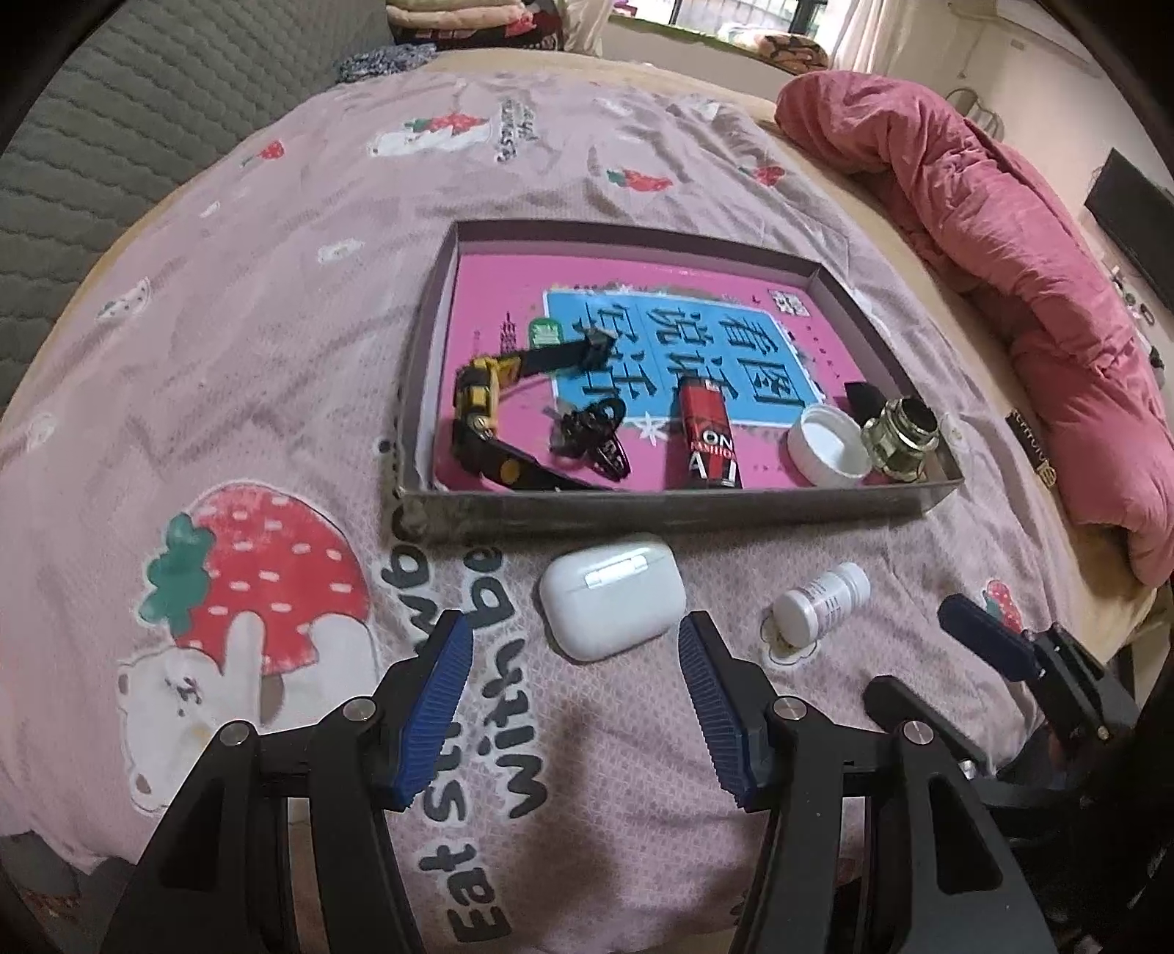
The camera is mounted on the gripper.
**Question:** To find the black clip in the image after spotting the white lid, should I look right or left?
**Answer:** Left

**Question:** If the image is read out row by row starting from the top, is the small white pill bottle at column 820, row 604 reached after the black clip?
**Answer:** Yes

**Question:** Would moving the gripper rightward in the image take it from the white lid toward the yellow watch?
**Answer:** No

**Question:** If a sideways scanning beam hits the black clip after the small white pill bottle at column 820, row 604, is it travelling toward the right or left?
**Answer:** Left

